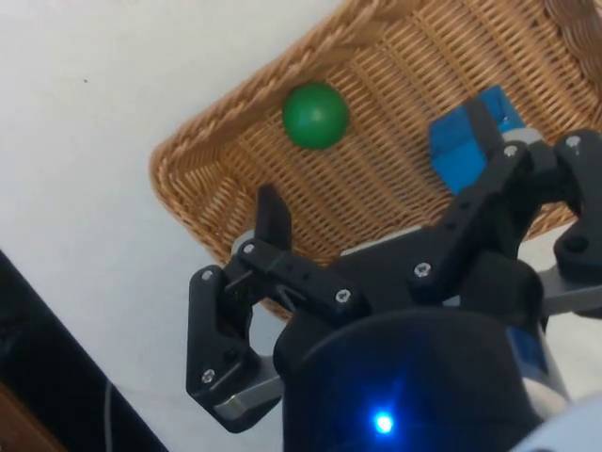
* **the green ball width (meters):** 0.04
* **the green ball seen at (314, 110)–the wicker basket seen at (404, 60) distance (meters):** 0.07
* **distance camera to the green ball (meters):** 0.36
